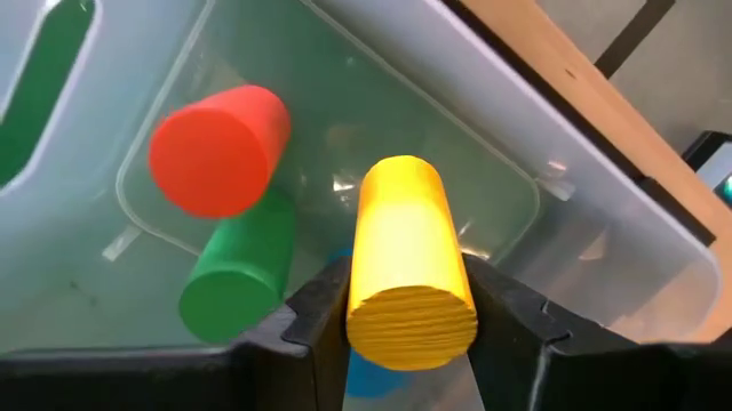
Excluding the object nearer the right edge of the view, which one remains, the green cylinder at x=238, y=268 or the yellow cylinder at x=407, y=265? the green cylinder
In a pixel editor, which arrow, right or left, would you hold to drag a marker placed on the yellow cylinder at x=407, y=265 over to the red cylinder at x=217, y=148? left
